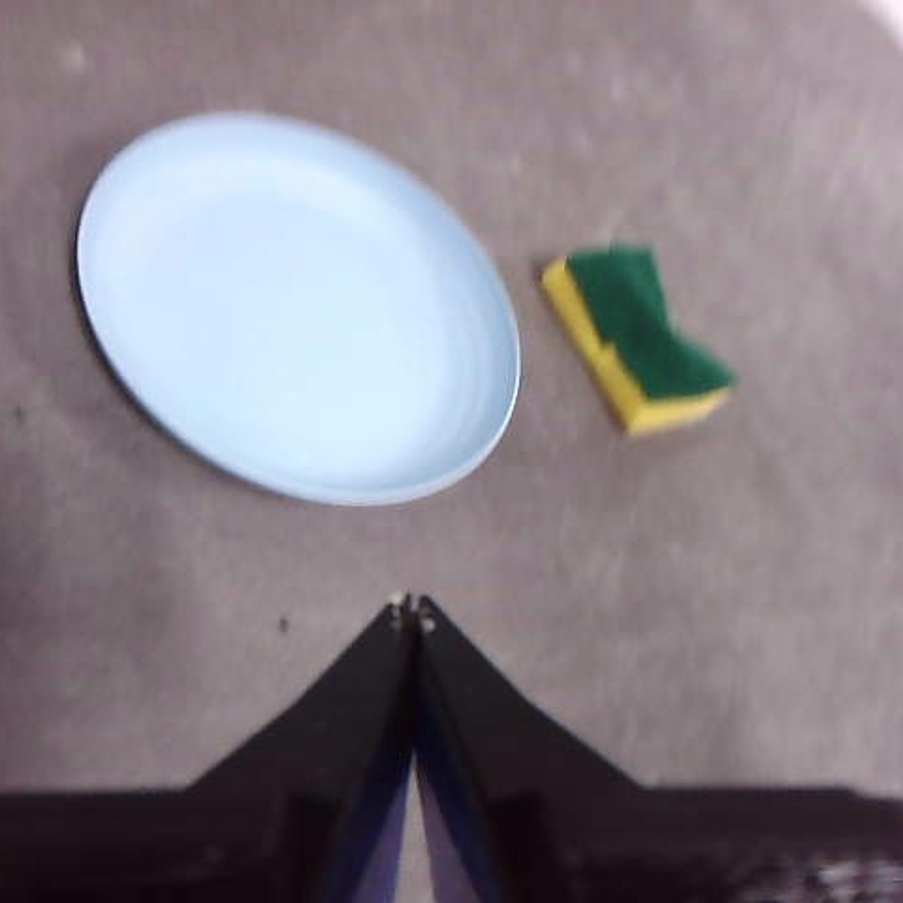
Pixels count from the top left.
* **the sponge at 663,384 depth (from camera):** 0.433 metres
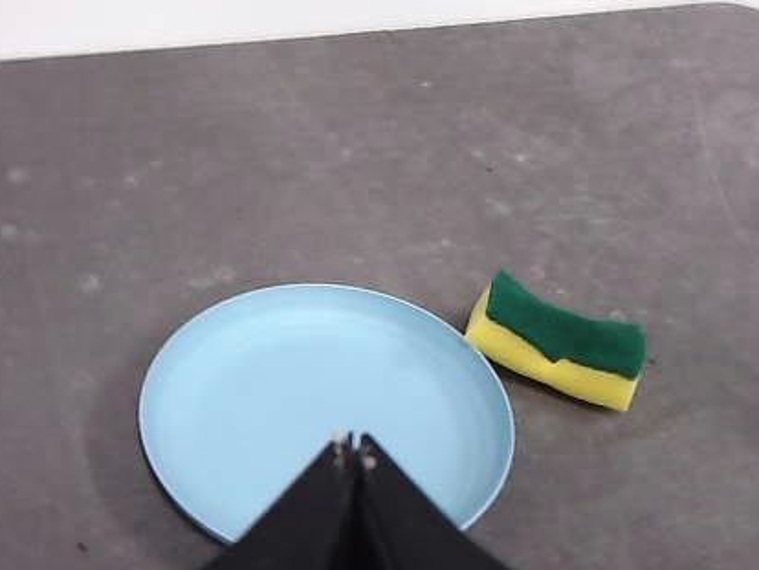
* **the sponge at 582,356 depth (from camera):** 0.480 metres
